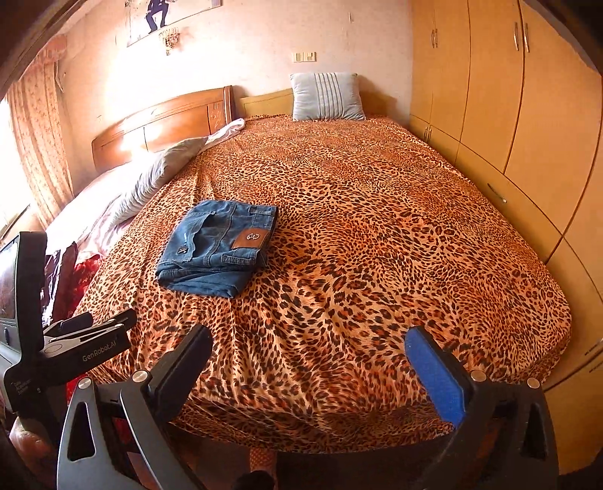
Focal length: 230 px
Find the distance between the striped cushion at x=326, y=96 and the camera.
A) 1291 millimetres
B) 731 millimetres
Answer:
A
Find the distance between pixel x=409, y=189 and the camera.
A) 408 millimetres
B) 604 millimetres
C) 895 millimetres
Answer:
B
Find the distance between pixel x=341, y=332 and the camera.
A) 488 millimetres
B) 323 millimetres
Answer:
B
